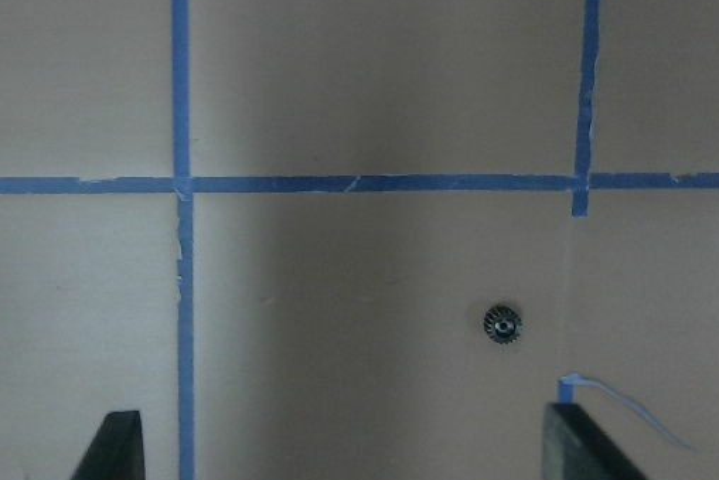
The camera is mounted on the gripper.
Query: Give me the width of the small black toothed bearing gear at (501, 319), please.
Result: To grasp the small black toothed bearing gear at (501, 319), the gripper must open about 2.3 centimeters.
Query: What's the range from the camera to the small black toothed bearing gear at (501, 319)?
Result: The image puts the small black toothed bearing gear at (501, 319) at a depth of 40.6 centimeters.
